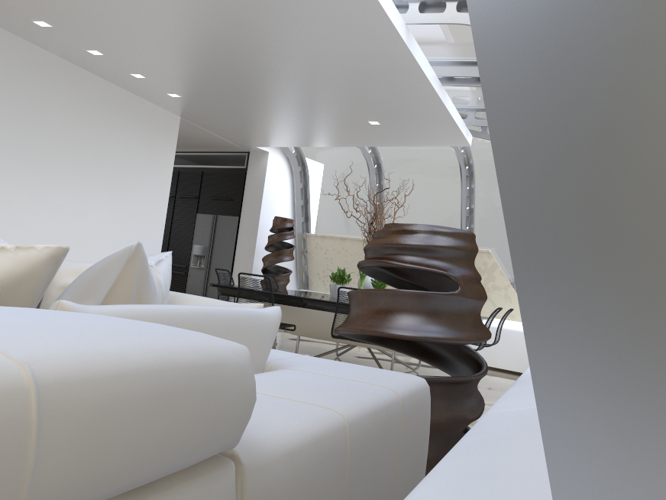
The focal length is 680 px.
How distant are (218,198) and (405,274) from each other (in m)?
8.72

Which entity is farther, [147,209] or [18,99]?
[147,209]

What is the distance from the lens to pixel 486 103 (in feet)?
1.44

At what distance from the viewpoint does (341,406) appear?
1.50m

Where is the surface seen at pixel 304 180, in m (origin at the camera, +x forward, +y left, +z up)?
(11.80, 0.50, 1.20)

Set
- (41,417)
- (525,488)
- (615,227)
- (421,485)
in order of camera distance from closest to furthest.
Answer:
(615,227) < (41,417) < (525,488) < (421,485)

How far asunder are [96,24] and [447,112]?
142 inches

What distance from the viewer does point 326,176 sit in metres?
11.6

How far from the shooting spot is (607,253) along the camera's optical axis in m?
0.40

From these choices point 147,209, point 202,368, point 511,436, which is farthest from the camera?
point 147,209

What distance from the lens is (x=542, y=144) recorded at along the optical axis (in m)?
0.42

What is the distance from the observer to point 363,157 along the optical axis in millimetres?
10967

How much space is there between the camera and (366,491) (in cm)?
158

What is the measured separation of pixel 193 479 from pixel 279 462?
26 centimetres

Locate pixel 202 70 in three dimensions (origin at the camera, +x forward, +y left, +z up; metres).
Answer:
(6.92, 1.33, 1.83)

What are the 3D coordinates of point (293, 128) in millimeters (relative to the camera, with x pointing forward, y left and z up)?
(9043, 526, 1626)

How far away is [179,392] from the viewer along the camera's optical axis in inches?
31.0

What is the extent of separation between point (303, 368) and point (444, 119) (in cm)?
600

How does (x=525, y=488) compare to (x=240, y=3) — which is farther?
(x=240, y=3)

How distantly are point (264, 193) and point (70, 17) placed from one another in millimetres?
5468

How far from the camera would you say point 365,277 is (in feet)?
26.0

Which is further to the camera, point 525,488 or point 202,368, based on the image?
point 525,488

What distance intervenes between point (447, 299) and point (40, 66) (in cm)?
582
